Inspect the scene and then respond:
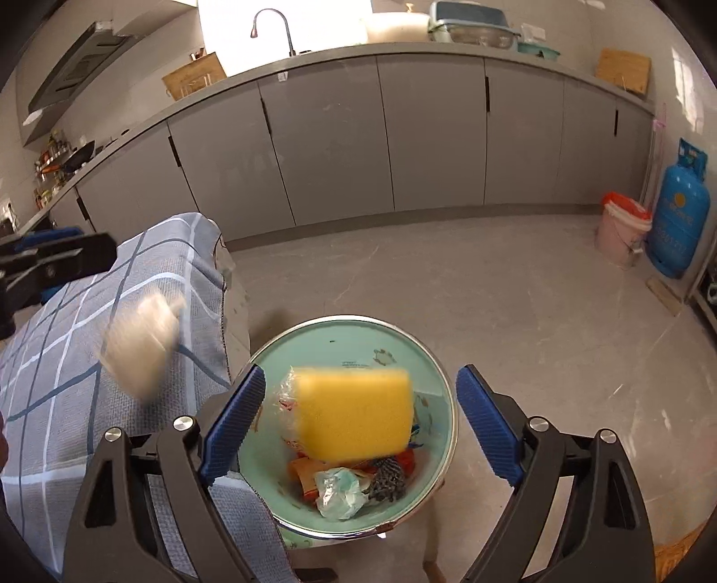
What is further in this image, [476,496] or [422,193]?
[422,193]

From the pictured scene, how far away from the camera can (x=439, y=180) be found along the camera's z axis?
3.392 ft

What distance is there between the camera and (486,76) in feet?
2.333

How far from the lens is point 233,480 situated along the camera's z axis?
0.535ft

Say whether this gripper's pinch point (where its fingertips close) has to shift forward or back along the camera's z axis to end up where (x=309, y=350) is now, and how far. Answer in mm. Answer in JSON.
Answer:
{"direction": "forward", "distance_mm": 182}

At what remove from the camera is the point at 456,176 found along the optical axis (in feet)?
3.342

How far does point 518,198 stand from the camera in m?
1.074

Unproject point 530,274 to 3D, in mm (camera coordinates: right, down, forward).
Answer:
(626, -75, 870)

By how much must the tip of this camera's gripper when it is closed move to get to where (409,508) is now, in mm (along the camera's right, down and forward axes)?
(37, 124, 31)

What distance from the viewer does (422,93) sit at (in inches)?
30.99

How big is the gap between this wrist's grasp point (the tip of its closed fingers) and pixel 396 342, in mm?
165

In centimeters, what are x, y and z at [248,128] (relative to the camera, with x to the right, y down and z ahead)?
(-41.9, -63.0, 84.8)

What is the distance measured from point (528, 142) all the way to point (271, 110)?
3.421 ft

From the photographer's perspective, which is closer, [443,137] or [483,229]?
[443,137]

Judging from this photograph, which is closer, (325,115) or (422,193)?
(325,115)

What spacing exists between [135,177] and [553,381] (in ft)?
5.846

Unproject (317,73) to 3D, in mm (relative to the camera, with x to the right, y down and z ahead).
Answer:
(-146, -772, 729)

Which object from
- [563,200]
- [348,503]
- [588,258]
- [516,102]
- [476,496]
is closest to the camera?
[348,503]

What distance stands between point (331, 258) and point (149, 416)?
0.992 metres

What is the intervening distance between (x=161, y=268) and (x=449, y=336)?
705mm

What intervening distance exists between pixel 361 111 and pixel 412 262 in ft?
1.951

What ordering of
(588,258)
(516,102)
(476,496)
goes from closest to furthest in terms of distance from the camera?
(476,496), (516,102), (588,258)

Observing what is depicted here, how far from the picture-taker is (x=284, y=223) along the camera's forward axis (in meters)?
1.152

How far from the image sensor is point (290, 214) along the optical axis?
1.121 meters

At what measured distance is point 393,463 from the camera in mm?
255

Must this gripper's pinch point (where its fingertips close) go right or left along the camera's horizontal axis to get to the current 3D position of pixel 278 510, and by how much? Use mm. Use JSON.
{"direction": "left", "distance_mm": 75}

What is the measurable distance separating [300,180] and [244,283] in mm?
472
